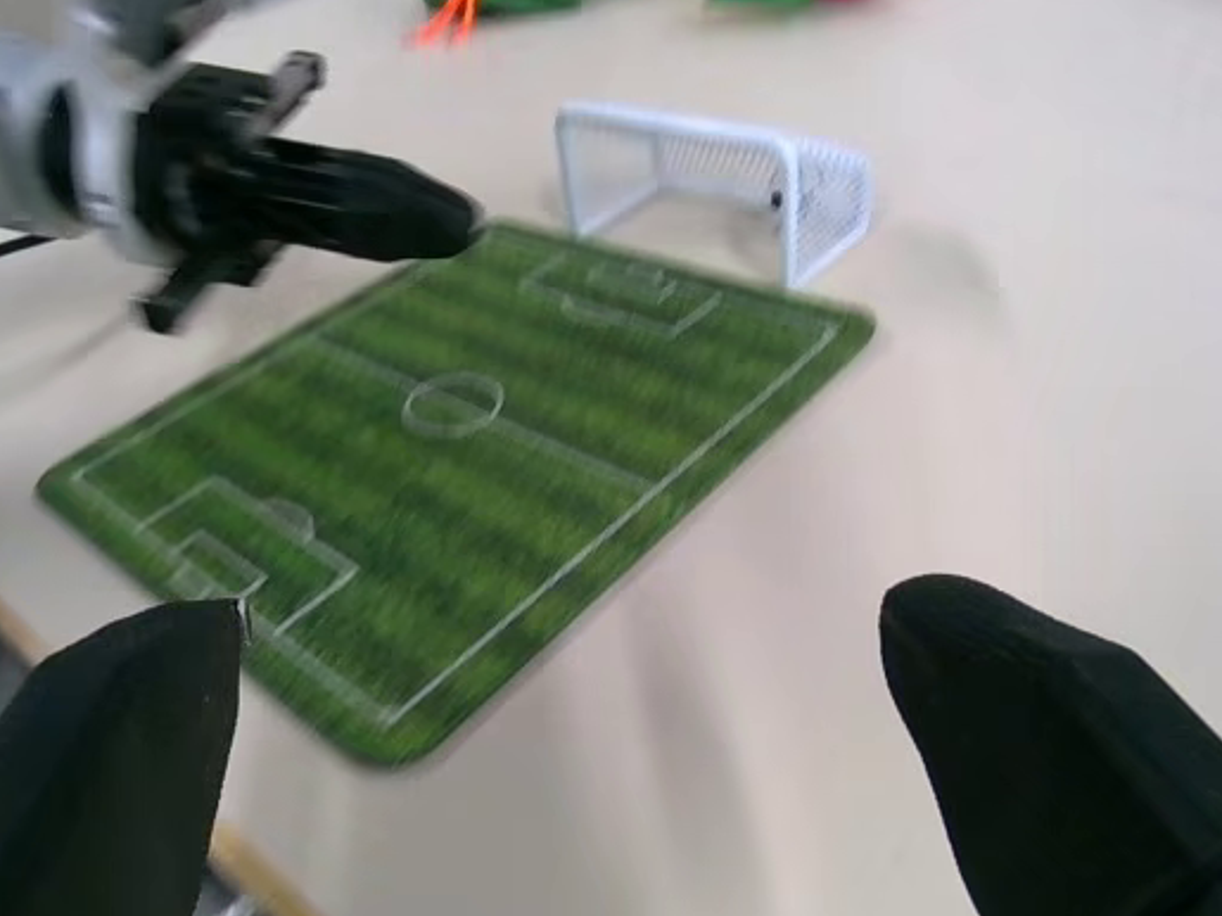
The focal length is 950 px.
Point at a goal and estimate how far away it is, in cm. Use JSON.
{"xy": [819, 179], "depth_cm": 34.1}
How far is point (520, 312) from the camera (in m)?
0.374
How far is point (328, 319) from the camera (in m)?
0.394
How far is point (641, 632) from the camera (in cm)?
24.2
